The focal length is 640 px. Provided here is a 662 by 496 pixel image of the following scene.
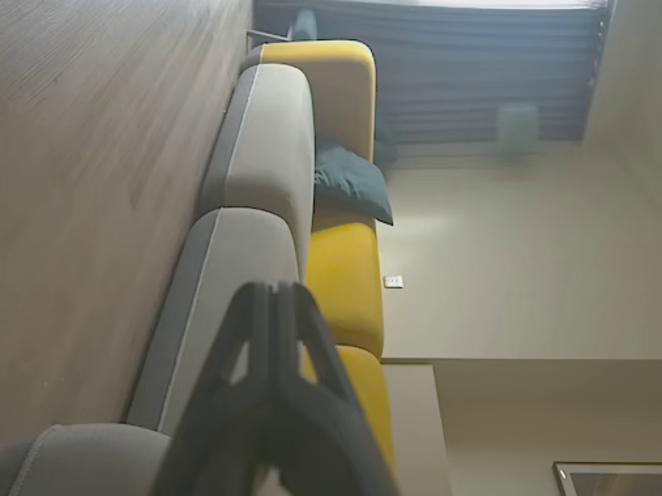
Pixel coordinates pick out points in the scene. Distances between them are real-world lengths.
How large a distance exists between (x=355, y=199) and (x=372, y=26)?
1.422 m

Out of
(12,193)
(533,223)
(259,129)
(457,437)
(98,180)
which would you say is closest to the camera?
(12,193)

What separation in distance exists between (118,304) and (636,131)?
12.091 ft

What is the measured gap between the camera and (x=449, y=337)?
281.4cm

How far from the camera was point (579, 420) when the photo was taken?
283.7 cm

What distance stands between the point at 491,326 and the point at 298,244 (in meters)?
1.142

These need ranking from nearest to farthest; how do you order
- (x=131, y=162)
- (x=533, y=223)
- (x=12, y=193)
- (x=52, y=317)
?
(x=12, y=193)
(x=52, y=317)
(x=131, y=162)
(x=533, y=223)

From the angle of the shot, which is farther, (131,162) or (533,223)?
(533,223)

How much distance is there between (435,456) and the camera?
2.323 meters

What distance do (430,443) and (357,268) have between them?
710mm

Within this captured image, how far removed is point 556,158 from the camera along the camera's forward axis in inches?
161.12

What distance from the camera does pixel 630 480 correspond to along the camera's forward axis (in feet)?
8.545

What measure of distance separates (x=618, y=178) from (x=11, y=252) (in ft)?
12.178

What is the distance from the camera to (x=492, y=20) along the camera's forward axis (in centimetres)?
376.0

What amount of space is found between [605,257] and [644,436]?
90.4 centimetres

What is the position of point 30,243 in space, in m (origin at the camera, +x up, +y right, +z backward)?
(0.007, -0.483, -0.991)

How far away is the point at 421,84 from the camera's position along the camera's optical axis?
3951 mm

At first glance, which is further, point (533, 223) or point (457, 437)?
point (533, 223)

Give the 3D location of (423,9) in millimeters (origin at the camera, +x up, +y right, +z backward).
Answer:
(1394, 532, -3709)

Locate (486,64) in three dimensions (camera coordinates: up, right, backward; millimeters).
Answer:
(1120, 935, -3907)

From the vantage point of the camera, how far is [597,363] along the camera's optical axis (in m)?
2.759

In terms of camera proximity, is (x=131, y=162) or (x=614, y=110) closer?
(x=131, y=162)

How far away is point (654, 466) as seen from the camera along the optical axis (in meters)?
2.676
